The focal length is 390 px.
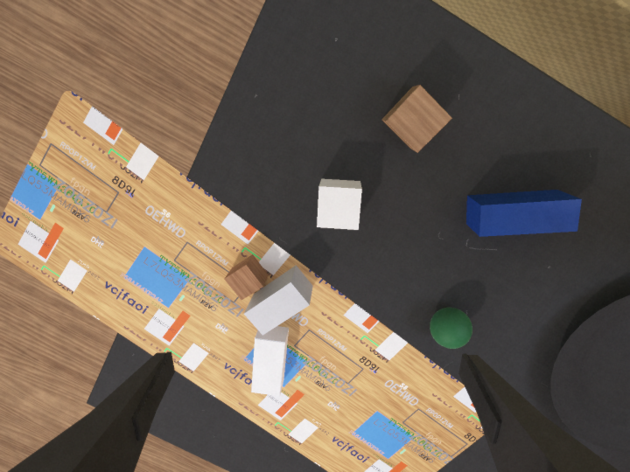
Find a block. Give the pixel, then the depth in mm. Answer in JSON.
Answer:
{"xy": [416, 118], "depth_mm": 329}

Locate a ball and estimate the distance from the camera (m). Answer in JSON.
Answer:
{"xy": [451, 328], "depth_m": 0.390}

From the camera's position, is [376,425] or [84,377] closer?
[376,425]

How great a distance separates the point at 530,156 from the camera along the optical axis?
0.370 meters

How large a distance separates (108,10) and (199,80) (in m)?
0.325

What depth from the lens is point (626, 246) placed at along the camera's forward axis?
0.390 meters

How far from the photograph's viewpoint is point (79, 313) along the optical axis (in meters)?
1.504

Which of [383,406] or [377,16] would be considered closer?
[377,16]

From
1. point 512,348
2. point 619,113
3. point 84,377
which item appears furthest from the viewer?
point 84,377

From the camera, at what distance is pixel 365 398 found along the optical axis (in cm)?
47.3

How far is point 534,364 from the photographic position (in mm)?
441

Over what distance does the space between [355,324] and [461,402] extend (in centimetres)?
16.5

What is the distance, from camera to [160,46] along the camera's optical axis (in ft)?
3.850

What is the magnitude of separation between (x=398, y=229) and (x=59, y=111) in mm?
365

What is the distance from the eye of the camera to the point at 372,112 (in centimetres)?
36.7

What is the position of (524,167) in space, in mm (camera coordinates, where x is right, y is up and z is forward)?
(203, 66, 373)

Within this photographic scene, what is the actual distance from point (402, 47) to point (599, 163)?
8.57 inches

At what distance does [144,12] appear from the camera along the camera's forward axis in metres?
1.147

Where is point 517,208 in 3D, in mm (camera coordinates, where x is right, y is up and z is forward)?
(181, 25, 345)

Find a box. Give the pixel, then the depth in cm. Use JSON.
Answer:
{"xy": [269, 361], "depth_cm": 42.9}

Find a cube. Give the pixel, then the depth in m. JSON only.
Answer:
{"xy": [339, 204], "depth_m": 0.358}
